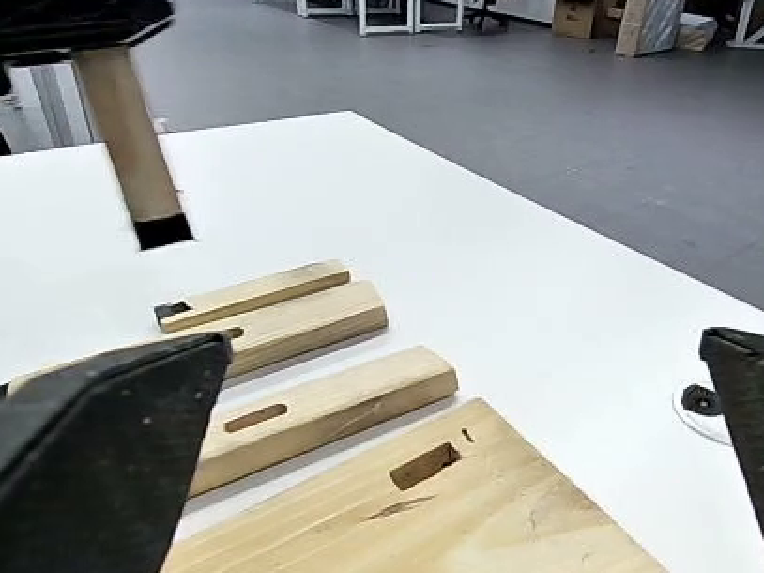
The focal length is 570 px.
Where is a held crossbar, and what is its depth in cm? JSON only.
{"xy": [132, 145], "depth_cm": 26.9}
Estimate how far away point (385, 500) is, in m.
0.25
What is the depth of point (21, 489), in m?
0.05
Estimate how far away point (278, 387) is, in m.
0.35
